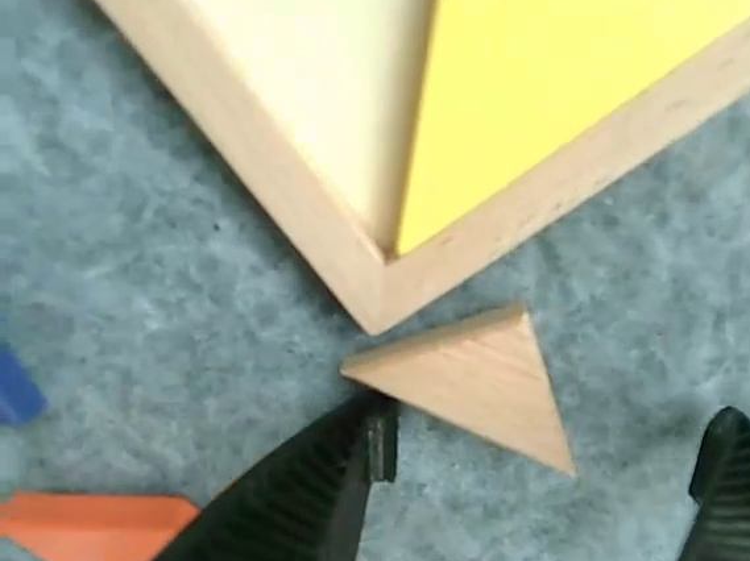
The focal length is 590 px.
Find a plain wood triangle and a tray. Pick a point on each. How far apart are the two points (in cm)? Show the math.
Plain wood triangle: pixel (464, 375), depth ≈ 10.3 cm
Tray: pixel (265, 152), depth ≈ 9.0 cm
Offset in the image plane ≈ 4.7 cm
Depth offset = 10.3 − 9.0 = 1.3 cm
Total distance = √(offset in the image plane² + depth offset²) = √(4.7² + 1.3²) = 4.9 cm
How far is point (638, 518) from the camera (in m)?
0.127
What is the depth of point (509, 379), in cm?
10.3
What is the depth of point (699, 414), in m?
0.119
